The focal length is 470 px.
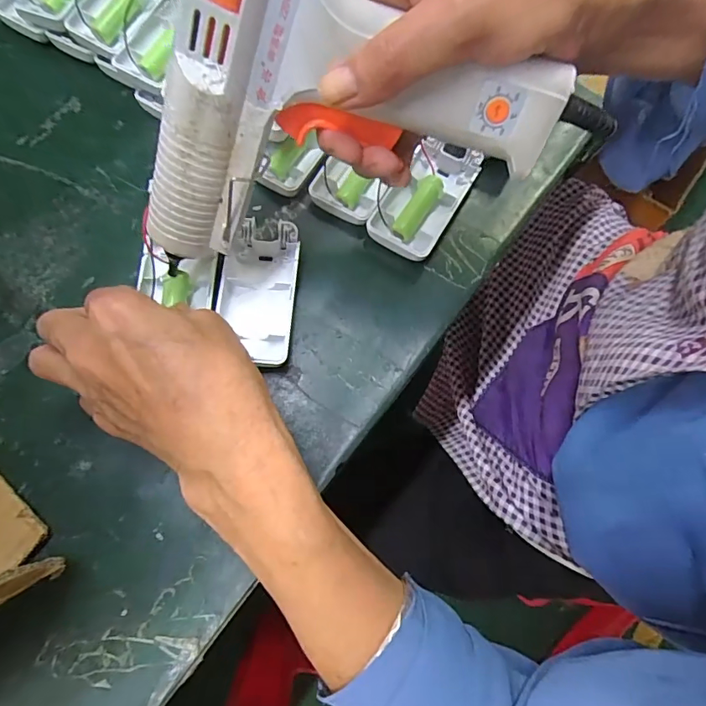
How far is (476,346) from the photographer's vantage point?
551 mm

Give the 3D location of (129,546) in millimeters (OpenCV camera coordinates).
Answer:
(-122, 105, 258)

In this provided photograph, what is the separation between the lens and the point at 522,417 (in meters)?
0.455

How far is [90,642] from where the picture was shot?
24.2cm

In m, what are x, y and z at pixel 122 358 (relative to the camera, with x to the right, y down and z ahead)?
(-0.096, 0.002, 0.197)

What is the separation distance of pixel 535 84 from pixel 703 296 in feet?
0.473

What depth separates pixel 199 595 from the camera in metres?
0.251

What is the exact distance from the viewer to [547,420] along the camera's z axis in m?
0.424

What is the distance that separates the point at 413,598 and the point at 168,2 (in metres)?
0.412

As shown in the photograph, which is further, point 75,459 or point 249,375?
point 75,459

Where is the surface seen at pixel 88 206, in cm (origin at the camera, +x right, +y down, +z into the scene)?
(-17.7, -9.8, 31.8)

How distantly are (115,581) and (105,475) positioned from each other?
0.056 m

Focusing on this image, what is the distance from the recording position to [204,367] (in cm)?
19.6

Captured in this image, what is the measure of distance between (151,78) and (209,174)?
0.151 meters

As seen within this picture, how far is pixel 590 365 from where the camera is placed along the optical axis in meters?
0.316

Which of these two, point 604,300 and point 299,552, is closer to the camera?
point 299,552

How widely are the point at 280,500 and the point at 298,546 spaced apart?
0.065ft

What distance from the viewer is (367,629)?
0.639 feet

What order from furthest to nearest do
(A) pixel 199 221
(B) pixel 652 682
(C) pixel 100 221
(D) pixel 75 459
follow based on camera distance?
(C) pixel 100 221
(D) pixel 75 459
(A) pixel 199 221
(B) pixel 652 682

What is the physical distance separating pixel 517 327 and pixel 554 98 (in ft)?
1.200

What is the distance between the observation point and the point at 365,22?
7.40 inches

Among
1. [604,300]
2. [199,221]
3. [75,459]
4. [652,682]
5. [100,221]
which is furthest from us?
[604,300]
